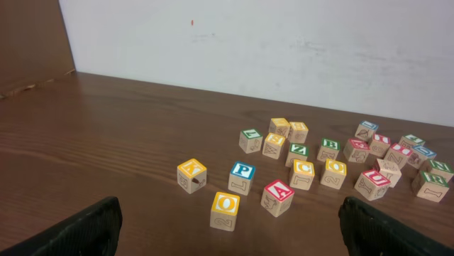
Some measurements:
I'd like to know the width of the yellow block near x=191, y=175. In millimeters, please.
The yellow block near x=191, y=175 is roughly 45 millimeters across.
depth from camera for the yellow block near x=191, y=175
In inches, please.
From where the picture was taken, the yellow block near x=191, y=175 is about 12.0 inches away.
